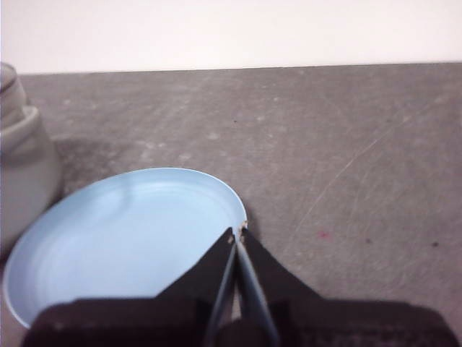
Q: Operator question: how far should I jog the arm left/right and up/down to center on the lid at 9,72? Answer in cm. Return JSON. Positive means left and down.
A: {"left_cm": 22.4, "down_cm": -4.8}
Q: How far from the tips of my gripper is the plate at 127,234? Answer in cm. Return JSON.
A: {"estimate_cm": 21.3}
Q: How much approach distance remains between the fingertips and the lid at 9,72? Answer in cm. Return JSON.
A: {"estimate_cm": 22.0}
